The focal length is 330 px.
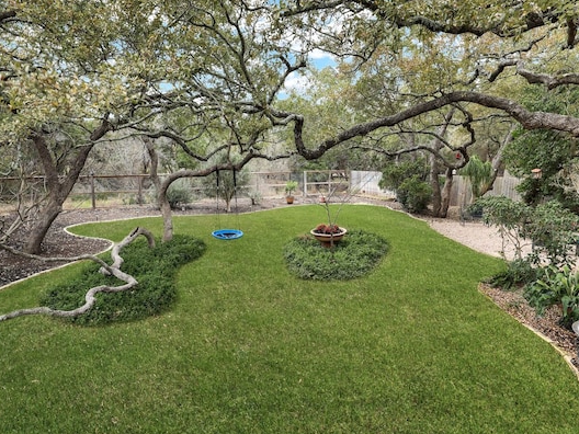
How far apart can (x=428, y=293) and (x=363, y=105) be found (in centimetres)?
633

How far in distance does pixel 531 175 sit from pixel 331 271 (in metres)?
6.40

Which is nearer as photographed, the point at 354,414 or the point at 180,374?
the point at 354,414

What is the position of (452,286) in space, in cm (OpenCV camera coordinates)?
(230, 98, 473)

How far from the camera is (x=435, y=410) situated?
8.13ft

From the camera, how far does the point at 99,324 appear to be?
383cm

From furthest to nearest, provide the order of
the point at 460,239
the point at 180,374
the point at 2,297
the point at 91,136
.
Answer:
the point at 460,239 > the point at 91,136 > the point at 2,297 > the point at 180,374

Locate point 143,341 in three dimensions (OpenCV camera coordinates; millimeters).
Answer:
(-1538, 1304, 3501)

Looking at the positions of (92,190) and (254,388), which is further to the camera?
(92,190)

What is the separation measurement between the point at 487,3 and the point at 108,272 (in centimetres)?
539

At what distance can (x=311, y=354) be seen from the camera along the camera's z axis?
324 centimetres

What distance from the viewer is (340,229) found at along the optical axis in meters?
6.51

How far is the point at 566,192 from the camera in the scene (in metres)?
7.51

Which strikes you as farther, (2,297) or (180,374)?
(2,297)

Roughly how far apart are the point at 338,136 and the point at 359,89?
5.67 metres

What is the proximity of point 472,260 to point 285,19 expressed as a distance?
4.91m

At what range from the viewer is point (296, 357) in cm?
318

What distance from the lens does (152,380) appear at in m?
2.88

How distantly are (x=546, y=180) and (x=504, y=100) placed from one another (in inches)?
248

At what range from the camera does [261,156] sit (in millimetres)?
5305

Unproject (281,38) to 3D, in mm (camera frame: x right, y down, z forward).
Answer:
(-108, -2327, 4284)

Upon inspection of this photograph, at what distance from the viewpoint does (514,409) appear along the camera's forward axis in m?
2.48

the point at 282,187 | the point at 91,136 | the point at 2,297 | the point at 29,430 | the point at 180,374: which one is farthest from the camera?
the point at 282,187
